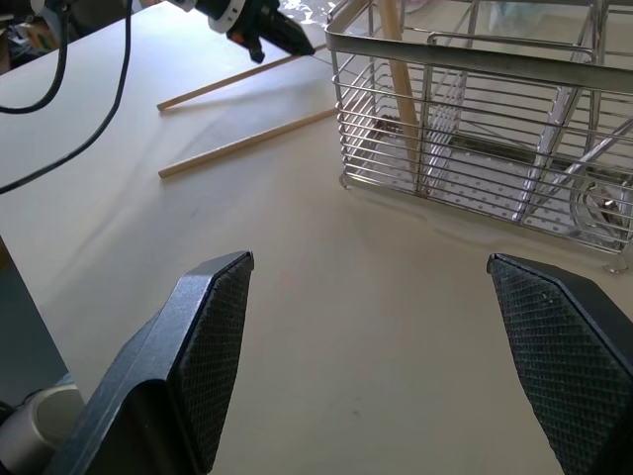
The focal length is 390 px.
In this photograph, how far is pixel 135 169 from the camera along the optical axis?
0.407 meters

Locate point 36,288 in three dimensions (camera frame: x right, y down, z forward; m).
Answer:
(-0.233, 0.043, 0.327)

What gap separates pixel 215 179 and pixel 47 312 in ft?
0.594

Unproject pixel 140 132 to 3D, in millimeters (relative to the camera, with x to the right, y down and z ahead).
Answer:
(-197, -122, 449)

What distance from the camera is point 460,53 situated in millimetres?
194

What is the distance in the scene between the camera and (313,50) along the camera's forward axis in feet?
1.555

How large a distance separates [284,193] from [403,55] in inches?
6.94

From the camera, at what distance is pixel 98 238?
1.157ft

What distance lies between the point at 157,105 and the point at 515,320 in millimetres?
480

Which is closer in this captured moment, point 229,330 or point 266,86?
point 229,330

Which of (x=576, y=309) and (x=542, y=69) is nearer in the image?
(x=576, y=309)

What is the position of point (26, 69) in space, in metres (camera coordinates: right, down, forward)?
(-0.426, -0.251, 0.575)

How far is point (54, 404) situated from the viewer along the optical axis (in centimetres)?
39.2

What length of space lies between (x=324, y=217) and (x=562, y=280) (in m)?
0.261

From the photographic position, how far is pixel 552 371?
2.87 inches

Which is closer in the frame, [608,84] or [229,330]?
[229,330]

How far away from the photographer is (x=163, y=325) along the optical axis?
66 millimetres

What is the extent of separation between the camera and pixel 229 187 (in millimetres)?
373

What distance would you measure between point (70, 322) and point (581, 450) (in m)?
0.334

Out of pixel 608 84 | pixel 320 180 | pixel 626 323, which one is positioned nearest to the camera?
pixel 626 323

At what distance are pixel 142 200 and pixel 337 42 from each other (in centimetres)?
24.9

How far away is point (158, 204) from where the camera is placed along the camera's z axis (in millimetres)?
371

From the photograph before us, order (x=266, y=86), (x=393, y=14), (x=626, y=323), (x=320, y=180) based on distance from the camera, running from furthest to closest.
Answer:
(x=266, y=86) > (x=320, y=180) > (x=393, y=14) > (x=626, y=323)
